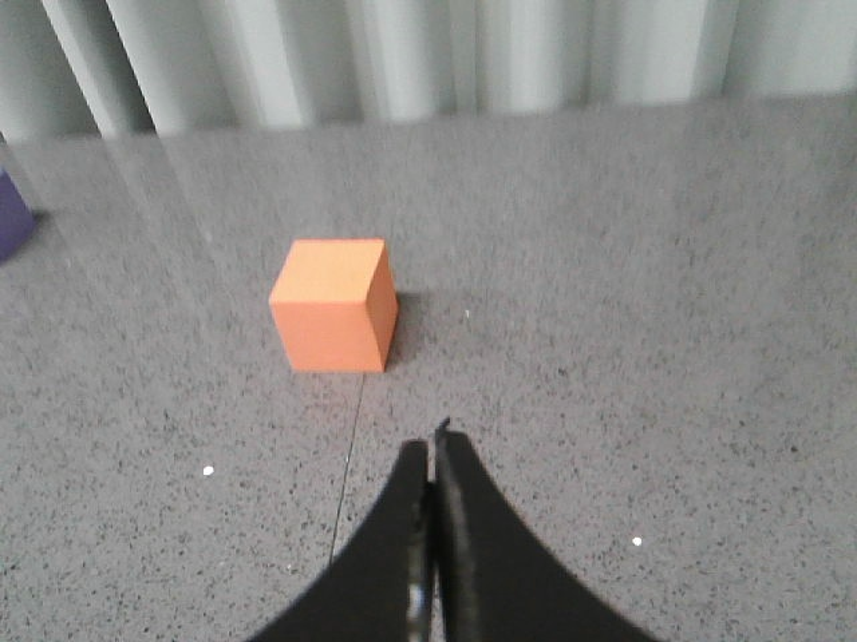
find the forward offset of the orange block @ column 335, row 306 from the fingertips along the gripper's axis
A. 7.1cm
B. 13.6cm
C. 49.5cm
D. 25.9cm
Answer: D
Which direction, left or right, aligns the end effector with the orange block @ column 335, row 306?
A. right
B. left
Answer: B
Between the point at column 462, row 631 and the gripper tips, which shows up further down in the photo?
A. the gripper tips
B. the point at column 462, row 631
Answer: B
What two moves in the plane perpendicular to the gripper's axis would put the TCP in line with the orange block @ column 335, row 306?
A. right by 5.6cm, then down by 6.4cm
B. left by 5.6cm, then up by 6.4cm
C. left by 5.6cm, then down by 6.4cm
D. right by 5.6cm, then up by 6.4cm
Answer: C
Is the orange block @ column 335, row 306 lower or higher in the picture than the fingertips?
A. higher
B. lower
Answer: A
